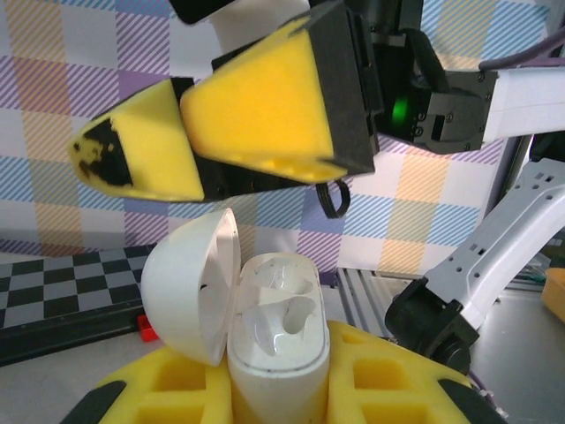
How much farther into the scene does the surface at (131,227) lie than the surface at (186,173)?
That's about 54.2cm.
I'd like the distance from the camera to the surface at (35,169).
65.1cm from the camera.
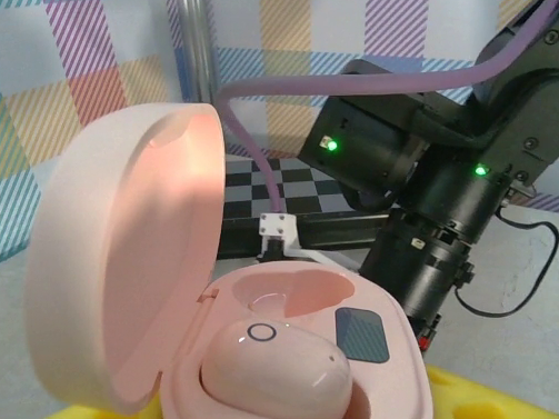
How much farther into the scene does the surface at (416,38) lie than the surface at (375,151)?
That's about 36.0cm.
I'd like the distance from the camera to the surface at (553,98).
19.6cm from the camera.
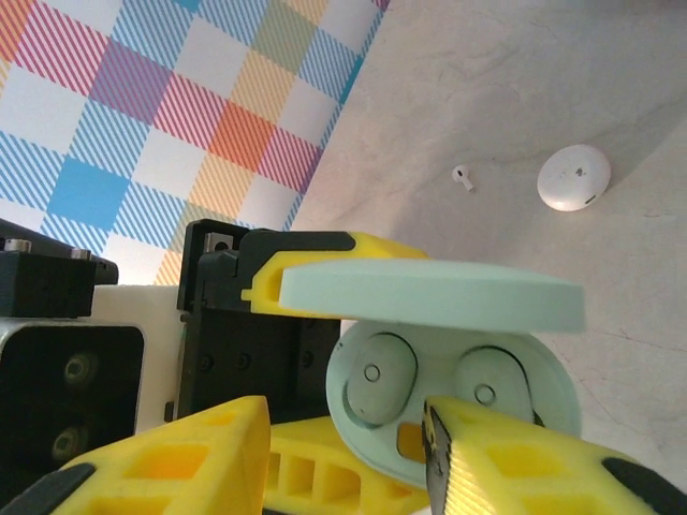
How much farther into the scene does the surface at (196,137) lie than the surface at (254,441)?
That's about 58.4cm.
I'd like the distance from the camera to the surface at (194,392).
13.7cm from the camera.
